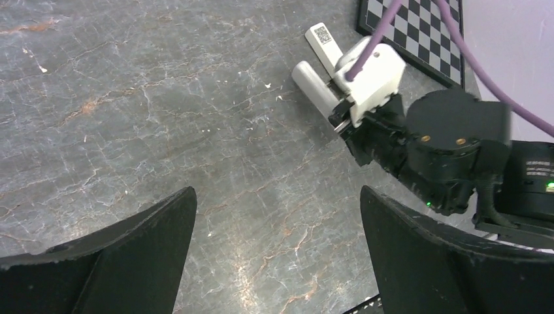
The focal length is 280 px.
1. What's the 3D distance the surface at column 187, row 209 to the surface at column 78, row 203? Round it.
around 23 centimetres
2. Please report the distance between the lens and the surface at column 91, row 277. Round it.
around 7 centimetres
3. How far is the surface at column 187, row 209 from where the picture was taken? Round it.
around 14 centimetres
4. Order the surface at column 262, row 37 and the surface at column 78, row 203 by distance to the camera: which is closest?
the surface at column 78, row 203
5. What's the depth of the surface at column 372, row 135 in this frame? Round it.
around 31 centimetres
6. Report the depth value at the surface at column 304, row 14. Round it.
around 49 centimetres
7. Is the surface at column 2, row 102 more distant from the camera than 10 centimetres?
yes
